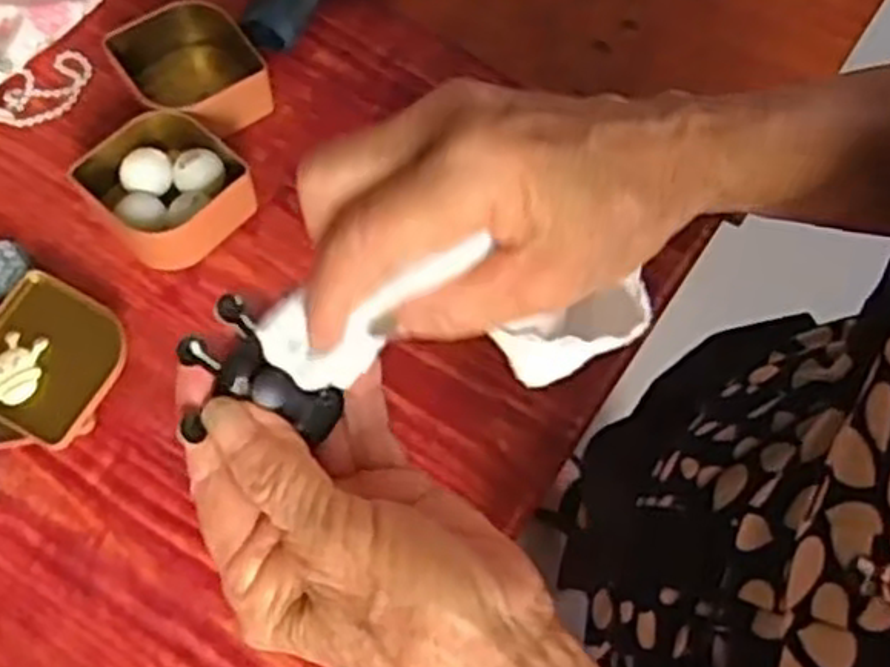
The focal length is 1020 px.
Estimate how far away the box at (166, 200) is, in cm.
78.1
